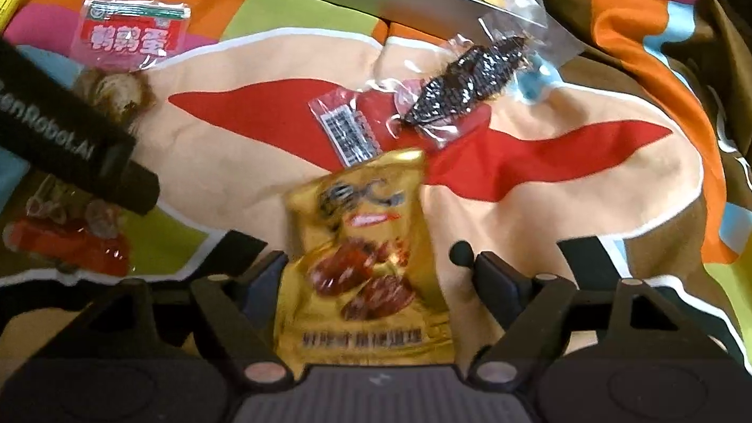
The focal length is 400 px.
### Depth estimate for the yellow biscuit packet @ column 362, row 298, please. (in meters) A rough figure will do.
It's about 0.14 meters away.

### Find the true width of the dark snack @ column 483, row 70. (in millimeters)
My estimate is 26 millimeters.

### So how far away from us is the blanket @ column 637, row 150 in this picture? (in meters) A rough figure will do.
0.17 meters.

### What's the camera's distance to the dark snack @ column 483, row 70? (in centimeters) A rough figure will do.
Maybe 19 centimeters.

